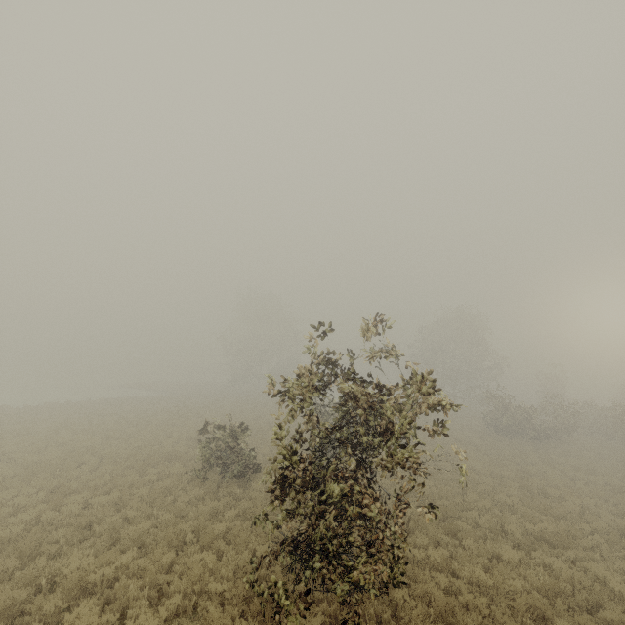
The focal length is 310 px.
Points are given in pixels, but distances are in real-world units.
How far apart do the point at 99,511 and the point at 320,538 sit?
9625mm

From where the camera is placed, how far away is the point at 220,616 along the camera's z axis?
7.18 metres

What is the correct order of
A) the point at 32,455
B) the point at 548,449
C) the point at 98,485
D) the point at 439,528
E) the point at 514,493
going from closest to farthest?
the point at 439,528 → the point at 98,485 → the point at 514,493 → the point at 32,455 → the point at 548,449

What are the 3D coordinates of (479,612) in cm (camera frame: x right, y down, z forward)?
(397, 716, 745)

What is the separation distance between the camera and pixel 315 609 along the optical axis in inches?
283

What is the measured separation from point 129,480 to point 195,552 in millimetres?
6194

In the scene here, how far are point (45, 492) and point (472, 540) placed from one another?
15923 mm

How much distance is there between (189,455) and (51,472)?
19.8ft

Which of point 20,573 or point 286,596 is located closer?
point 286,596

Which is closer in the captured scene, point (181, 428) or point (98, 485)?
point (98, 485)

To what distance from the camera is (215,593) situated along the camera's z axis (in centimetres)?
798

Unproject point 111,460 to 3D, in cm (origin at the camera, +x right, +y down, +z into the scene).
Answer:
(-1039, 766, 1617)

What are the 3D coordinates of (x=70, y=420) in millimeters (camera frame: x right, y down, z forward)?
(-18442, 8234, 23844)

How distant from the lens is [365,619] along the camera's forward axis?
743cm

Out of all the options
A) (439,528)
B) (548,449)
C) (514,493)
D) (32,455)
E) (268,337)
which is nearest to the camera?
(439,528)

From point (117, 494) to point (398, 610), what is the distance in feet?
34.8

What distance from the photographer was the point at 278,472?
6496 millimetres

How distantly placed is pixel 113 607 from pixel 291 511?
4590mm

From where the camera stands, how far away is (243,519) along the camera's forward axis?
1161 cm

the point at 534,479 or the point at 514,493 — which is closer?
the point at 514,493
